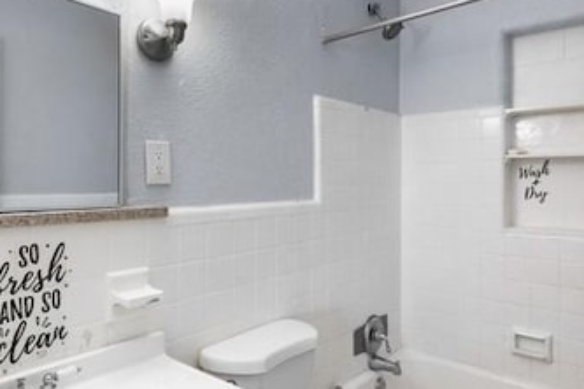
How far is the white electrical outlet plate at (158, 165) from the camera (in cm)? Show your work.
Edge pixels: (157, 139), (159, 185)
Real size ≈ 12.5 cm
Apparent size = √((159 − 157)² + (185 − 139)²) = 46 px
Focal length ≈ 470 px
Distance = focal length × real size ÷ apparent size = 470 × 12.5 ÷ 46 = 127.7 cm
